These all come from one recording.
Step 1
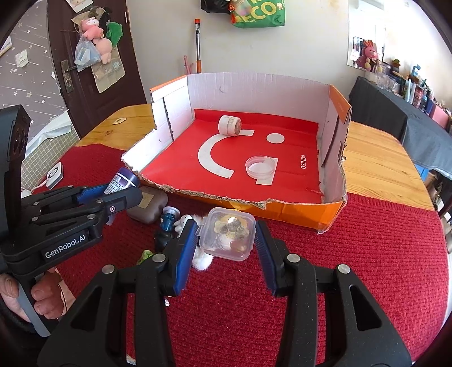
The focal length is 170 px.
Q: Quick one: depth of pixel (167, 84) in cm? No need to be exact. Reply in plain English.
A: 26 cm or so.
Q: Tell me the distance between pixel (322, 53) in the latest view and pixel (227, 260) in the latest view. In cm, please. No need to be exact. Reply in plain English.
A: Close to 129 cm.
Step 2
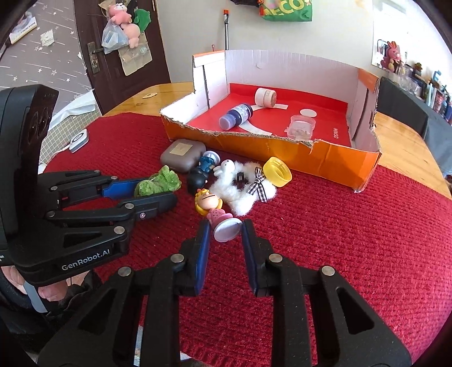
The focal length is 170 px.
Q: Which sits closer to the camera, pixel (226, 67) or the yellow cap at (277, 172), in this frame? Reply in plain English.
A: The yellow cap at (277, 172) is the nearer one.
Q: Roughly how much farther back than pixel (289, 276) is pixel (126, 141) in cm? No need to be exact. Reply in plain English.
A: 22 cm behind.
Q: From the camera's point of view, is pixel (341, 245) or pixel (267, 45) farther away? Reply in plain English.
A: The farther one is pixel (267, 45).
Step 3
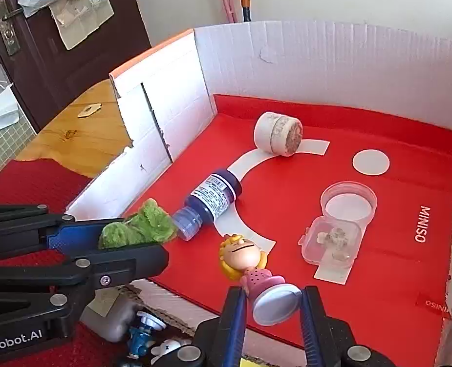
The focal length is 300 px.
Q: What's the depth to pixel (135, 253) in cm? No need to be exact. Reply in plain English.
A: That's 14 cm.
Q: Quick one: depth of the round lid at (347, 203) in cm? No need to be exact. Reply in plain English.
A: The round lid at (347, 203) sits about 21 cm away.
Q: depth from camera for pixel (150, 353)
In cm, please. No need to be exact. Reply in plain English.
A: I'd say 16 cm.
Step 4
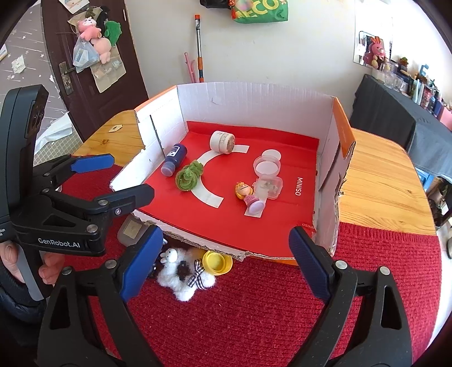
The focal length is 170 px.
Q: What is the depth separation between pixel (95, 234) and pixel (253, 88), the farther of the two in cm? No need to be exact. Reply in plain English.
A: Roughly 18 cm.
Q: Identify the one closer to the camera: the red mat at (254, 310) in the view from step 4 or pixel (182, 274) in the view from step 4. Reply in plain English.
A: The closer one is the red mat at (254, 310) in the view from step 4.
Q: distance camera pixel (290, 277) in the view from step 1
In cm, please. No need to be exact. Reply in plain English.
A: About 7 cm from the camera.
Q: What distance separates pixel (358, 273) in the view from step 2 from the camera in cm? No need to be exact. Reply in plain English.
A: Approximately 10 cm.
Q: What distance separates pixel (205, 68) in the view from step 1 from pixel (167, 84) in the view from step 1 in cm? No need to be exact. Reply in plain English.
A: Approximately 114 cm.
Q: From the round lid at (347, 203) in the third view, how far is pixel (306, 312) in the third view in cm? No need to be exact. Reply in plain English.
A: 13 cm or so.
